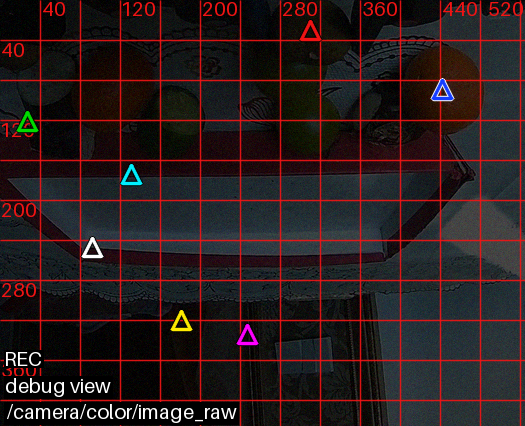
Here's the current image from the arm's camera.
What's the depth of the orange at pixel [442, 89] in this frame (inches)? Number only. 6.8
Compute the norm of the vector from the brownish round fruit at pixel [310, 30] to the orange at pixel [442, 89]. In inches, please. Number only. 3.1
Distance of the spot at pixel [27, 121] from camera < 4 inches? No
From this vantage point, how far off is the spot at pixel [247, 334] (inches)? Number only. 48.3
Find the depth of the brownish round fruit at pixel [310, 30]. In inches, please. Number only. 5.1
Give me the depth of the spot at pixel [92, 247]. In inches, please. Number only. 16.3
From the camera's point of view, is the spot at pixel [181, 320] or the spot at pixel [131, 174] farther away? spot at pixel [181, 320]
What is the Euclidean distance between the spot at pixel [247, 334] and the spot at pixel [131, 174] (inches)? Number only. 41.9
